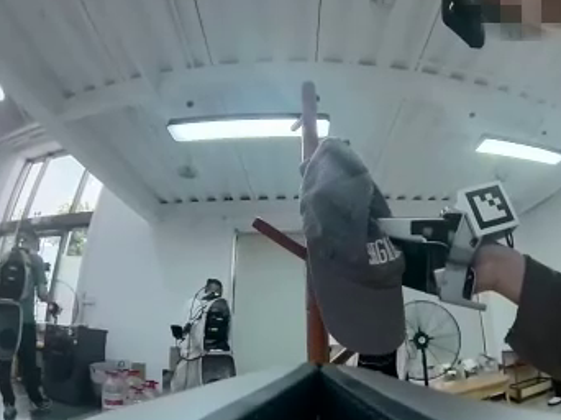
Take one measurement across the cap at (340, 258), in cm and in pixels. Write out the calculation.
Real size ≈ 10.2 cm
Edge pixels: (307, 262), (400, 252)
Size in the image = √((400 - 307)² + (262 - 252)²) = 94 px
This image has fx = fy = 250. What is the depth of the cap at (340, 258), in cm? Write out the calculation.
Depth = focal length × real size / size in the image = 250 × 10.2 / 94 = 27.1 cm
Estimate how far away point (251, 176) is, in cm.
281.3
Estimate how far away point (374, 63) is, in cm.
151.1
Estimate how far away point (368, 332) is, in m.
0.252
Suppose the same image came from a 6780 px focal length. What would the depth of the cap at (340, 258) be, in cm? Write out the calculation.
Depth = focal length × real size / size in the image = 6780 × 10.2 / 94 = 735.7 cm
